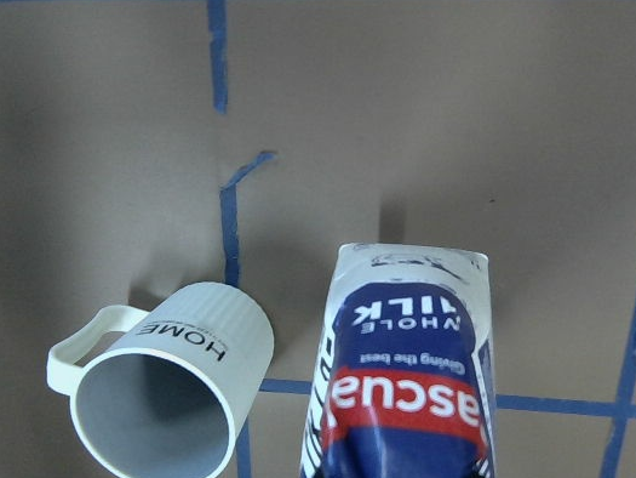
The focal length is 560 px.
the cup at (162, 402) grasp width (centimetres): 11.7
